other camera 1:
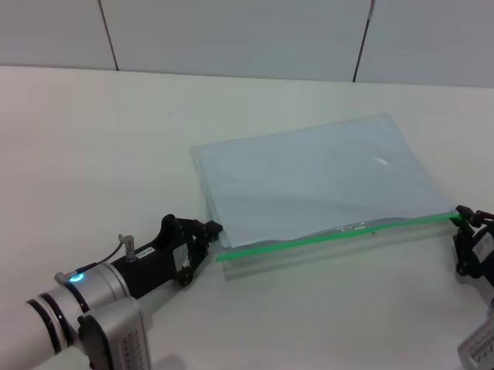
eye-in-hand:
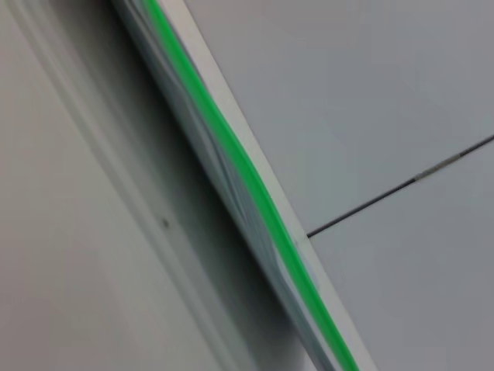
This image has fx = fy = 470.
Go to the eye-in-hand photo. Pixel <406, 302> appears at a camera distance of 45.1 cm.
